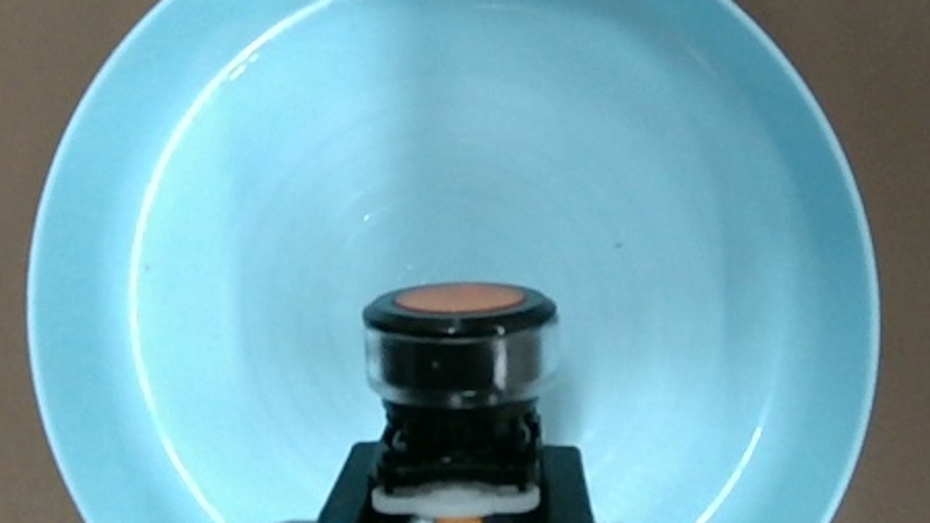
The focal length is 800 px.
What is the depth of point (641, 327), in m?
0.186
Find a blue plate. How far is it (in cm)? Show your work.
Location: (422, 87)
Edge pixels: (36, 232), (867, 235)
Span in the image = √((867 - 36)² + (235 - 232)²) = 831 px
Actual span ≈ 18.2 cm
Depth = focal length × actual span / span in the image = 800 × 18.2 / 831 = 17.5 cm
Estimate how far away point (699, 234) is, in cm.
18.4
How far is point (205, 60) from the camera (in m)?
0.182
